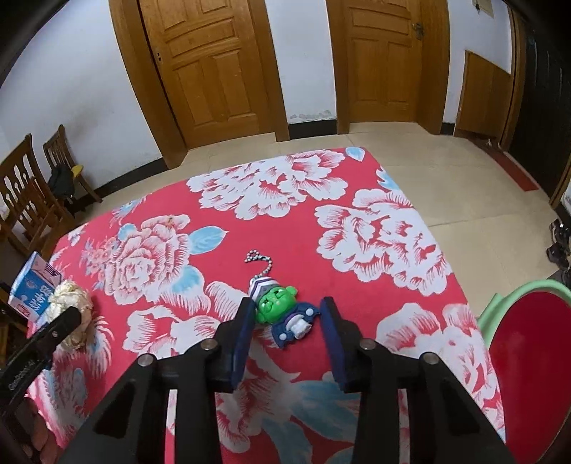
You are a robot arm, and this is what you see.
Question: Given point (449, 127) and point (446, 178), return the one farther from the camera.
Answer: point (449, 127)

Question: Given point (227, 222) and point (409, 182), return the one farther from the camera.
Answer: point (409, 182)

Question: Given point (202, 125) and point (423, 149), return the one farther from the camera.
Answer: point (202, 125)

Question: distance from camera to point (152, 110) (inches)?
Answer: approximately 44.7 inches

